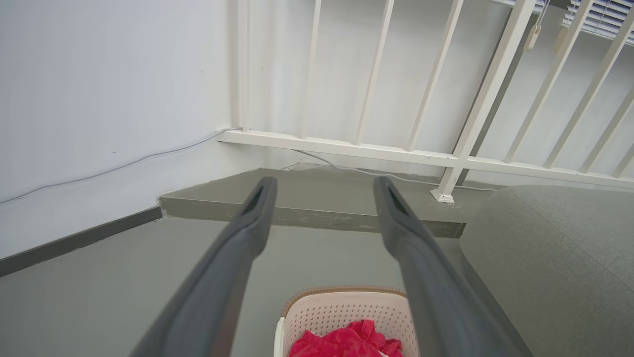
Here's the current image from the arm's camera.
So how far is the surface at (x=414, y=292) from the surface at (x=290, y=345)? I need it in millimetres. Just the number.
493
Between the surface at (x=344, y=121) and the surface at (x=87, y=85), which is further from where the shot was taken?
surface at (x=344, y=121)
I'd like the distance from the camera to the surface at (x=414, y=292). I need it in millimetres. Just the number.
66
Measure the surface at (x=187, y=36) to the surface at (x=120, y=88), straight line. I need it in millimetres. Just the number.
205
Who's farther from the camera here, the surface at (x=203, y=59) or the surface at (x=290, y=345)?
surface at (x=203, y=59)
